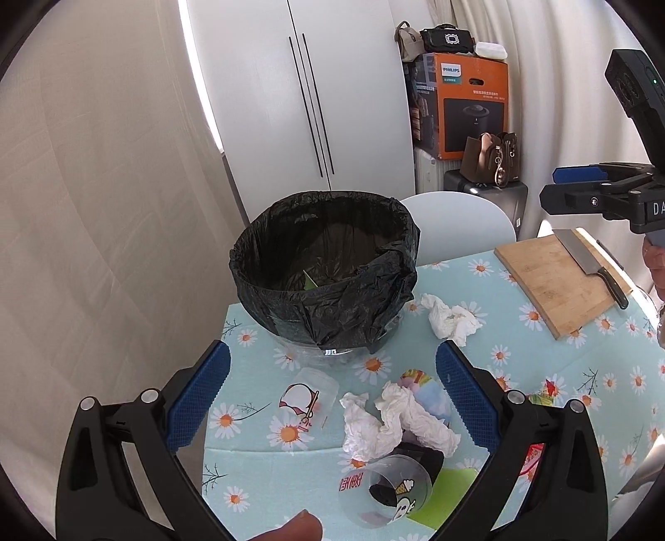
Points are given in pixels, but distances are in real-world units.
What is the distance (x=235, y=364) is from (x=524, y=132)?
55.87 inches

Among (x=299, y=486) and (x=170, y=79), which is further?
(x=170, y=79)

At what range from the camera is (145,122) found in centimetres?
50.9

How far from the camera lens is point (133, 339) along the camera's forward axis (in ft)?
1.355

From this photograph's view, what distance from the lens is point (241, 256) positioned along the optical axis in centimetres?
33.2

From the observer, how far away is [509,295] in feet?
1.300

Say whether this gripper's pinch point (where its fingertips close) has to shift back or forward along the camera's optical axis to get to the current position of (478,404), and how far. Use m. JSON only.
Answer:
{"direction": "back", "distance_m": 0.062}

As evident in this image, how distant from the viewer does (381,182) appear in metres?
1.375

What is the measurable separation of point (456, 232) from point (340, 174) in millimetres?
893

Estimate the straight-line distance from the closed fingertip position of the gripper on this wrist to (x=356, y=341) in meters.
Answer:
0.135

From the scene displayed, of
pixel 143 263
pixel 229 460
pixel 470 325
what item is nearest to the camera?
pixel 229 460

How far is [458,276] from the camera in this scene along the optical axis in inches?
18.20

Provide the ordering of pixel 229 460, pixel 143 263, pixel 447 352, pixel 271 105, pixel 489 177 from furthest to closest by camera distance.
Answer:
pixel 271 105 → pixel 489 177 → pixel 143 263 → pixel 229 460 → pixel 447 352

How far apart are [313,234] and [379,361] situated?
24.4cm

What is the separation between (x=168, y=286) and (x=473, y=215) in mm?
823

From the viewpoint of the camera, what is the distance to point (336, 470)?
0.251 m

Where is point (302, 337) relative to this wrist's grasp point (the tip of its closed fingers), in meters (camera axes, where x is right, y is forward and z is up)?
(-0.032, 0.145, -0.039)

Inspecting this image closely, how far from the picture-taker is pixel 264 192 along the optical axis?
4.402 feet

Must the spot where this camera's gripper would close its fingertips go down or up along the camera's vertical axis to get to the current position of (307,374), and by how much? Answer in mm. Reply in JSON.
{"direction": "down", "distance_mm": 97}

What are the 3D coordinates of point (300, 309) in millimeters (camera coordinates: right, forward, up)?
(-30, 244, -38)

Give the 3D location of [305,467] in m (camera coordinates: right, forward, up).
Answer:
(-0.034, 0.259, -0.254)

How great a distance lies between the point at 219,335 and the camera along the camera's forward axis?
2.694 ft

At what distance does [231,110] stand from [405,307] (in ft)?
4.023

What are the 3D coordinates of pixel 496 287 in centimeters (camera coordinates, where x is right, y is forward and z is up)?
(31.5, 41.7, -3.3)

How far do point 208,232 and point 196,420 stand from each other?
37.21 inches

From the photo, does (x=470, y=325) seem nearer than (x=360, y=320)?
No

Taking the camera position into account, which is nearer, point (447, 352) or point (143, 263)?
point (447, 352)
